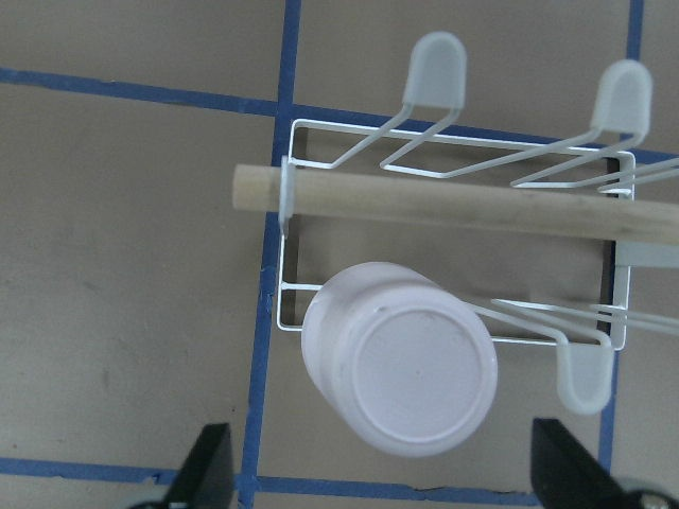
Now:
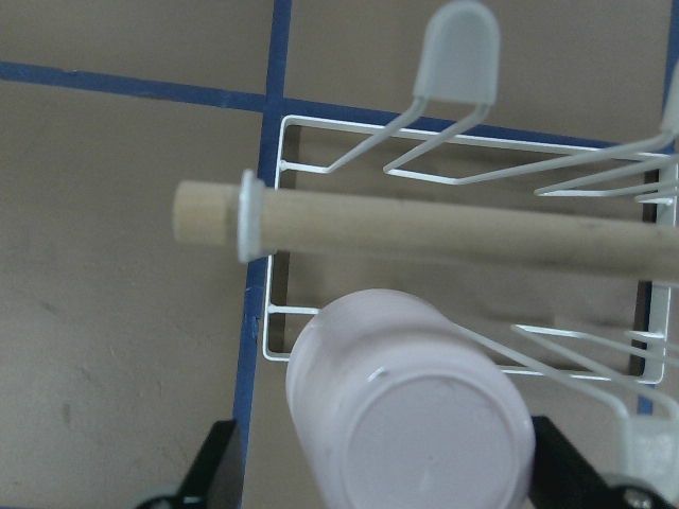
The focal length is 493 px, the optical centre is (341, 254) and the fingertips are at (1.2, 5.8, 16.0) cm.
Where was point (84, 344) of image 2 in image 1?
[121, 318]
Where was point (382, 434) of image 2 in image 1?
[382, 353]
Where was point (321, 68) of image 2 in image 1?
[325, 78]
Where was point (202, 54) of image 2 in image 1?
[222, 67]
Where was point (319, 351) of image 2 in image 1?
[332, 304]
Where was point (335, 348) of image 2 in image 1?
[345, 296]
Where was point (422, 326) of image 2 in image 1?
[411, 279]
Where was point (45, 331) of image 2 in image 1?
[86, 307]
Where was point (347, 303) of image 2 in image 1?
[352, 271]
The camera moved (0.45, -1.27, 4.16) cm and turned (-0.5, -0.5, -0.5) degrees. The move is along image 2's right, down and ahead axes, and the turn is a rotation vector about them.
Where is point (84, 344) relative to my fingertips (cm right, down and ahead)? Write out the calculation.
Same point in image 1: (121, 318)
Lens distortion: small
Corrected for the turn = (121, 318) rotated by (0.5, 0.5, 0.5) degrees = (126, 311)
Disparity in x = 126 - 84 = 42 px
Pixels from centre = 126 - 341 = -215 px
Depth = (focal length * move right - pixels from centre * move ahead) / disparity = (493 * 0.45 - (-215) * 4.16) / 42 = (221.85 - (-894.4)) / 42 = 1116.25 / 42 = 26.6 cm
Right of the camera = (x - centre x) * depth / focal length = (84 - 341) * 26.6 / 493 = -13.9 cm
Down from the camera = (y - centre y) * depth / focal length = (344 - 254) * 26.6 / 493 = 4.9 cm
From the fingertips = (right, down, depth) - fingertips = (-13.9, 4.9, 26.6) - (1.2, 5.8, 16.0) = (-15.1, -0.9, 10.6) cm
Between the fingers? no
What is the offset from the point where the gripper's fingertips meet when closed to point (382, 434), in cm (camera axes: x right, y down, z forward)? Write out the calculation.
Same point in image 1: (382, 353)
Lens distortion: small
Corrected for the turn = (382, 353) rotated by (0.5, 0.5, 0.5) degrees = (385, 349)
Disparity in y = 349 - 434 = -85 px
Pixels from centre = 349 - 254 = 95 px
Depth = (focal length * move down - pixels from centre * move ahead) / disparity = (493 * (-1.27) - 95 * 4.16) / (-85) = (-626.11 - 395.2) / (-85) = -1021.31 / (-85) = 12.0 cm
Right of the camera = (x - centre x) * depth / focal length = (382 - 341) * 12.0 / 493 = 1.0 cm
Down from the camera = (y - centre y) * depth / focal length = (434 - 254) * 12.0 / 493 = 4.4 cm
From the fingertips = (right, down, depth) - fingertips = (1.0, 4.4, 12.0) - (1.2, 5.8, 16.0) = (-0.2, -1.4, -4.0) cm
Between the fingers? no
